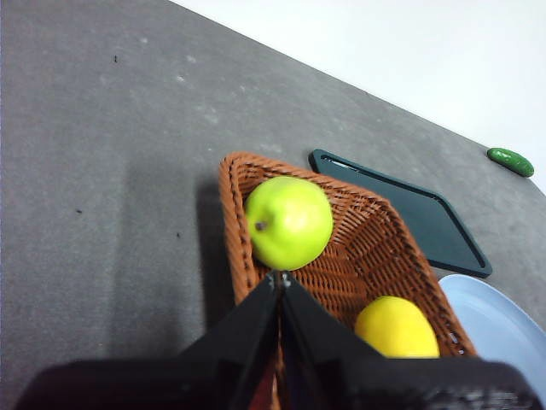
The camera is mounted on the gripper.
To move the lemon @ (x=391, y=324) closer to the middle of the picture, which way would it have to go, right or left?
left
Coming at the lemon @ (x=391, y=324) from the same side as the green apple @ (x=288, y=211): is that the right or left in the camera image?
left
